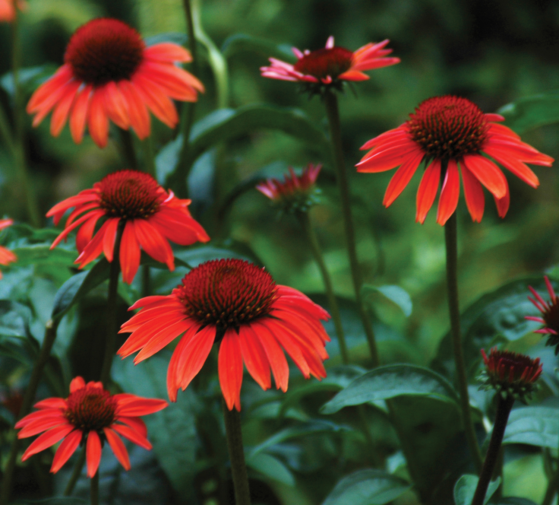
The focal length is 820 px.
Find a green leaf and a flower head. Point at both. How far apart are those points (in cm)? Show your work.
Green leaf: at (393, 387), depth: about 33.4 cm
Flower head: at (231, 324), depth: about 31.1 cm
Difference across the image: about 7.0 cm
Depth difference = 33.4 - 31.1 = 2.3 cm
Straight-line distance = sqrt(difference across the image^2 + depth difference^2) = sqrt(7.0^2 + 2.3^2) = 7.4 cm
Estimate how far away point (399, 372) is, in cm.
34.1
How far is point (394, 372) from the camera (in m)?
0.34
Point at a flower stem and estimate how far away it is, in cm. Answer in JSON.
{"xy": [347, 216], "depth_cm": 38.5}
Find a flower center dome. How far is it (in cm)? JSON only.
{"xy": [227, 292], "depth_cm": 30.5}
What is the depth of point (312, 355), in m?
0.30
